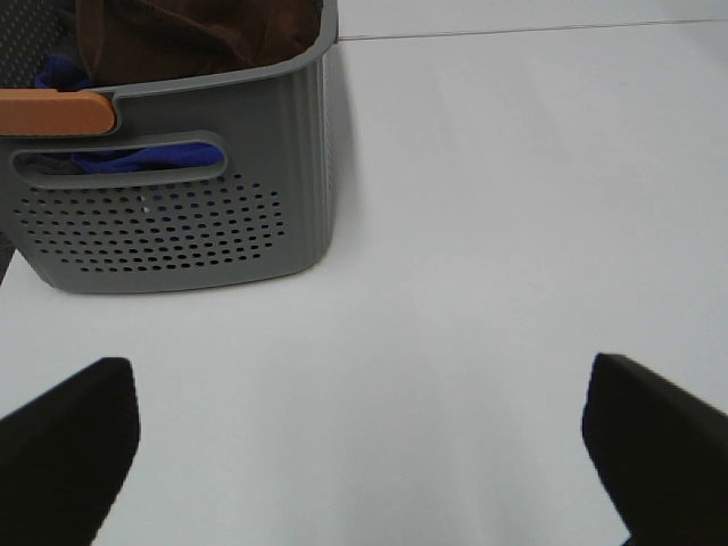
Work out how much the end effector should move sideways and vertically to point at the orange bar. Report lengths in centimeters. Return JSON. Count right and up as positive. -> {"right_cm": -15.8, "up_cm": 3.4}
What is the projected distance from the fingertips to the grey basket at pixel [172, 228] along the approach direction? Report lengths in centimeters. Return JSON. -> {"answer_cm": 26.3}
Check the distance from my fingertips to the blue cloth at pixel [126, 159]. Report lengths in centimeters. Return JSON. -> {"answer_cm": 28.6}
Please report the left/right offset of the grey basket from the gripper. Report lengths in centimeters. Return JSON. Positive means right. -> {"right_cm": -12.5}
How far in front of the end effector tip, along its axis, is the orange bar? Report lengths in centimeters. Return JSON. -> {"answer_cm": 20.2}
